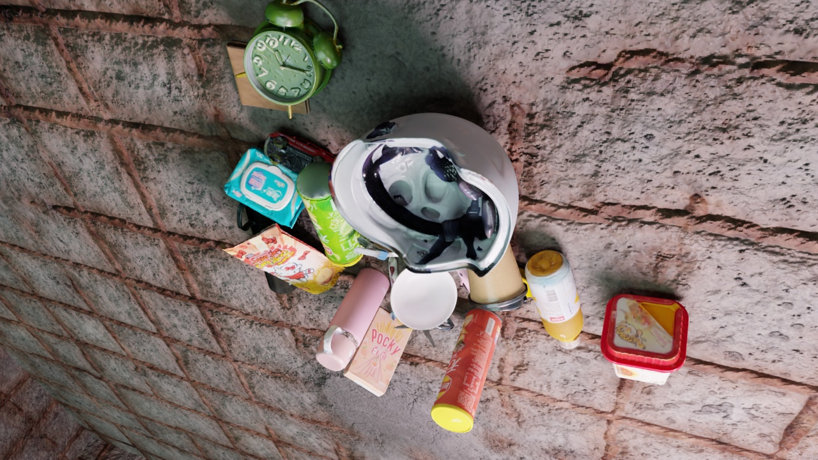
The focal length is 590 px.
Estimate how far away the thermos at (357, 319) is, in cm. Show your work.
Opposite edges: (377, 270), (326, 368)
True size across the view ≈ 20.0 cm
Size in the image = √((377 - 326)² + (368 - 270)²) = 110 px
Distance from the camera = focal length × true size / size in the image = 590 × 20.0 / 110 = 107.3 cm
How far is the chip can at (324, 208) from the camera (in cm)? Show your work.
Opposite edges: (309, 164), (349, 266)
True size across the view ≈ 17.7 cm
Size in the image = √((349 - 309)² + (266 - 164)²) = 110 px
Distance from the camera = focal length × true size / size in the image = 590 × 17.7 / 110 = 94.9 cm
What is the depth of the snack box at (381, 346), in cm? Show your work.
Opposite edges: (397, 322), (362, 387)
True size across the view ≈ 14.5 cm
Size in the image = √((397 - 362)² + (387 - 322)²) = 74 px
Distance from the camera = focal length × true size / size in the image = 590 × 14.5 / 74 = 115.6 cm
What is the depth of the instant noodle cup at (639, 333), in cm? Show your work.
Opposite edges: (644, 295), (644, 382)
True size across the view ≈ 13.2 cm
Size in the image = 382 - 295 = 87 px
Distance from the camera = focal length × true size / size in the image = 590 × 13.2 / 87 = 89.5 cm
